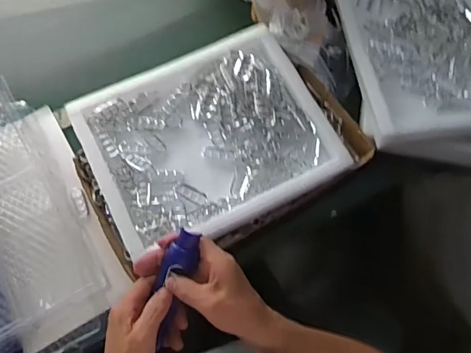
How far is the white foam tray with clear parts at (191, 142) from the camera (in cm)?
69.0
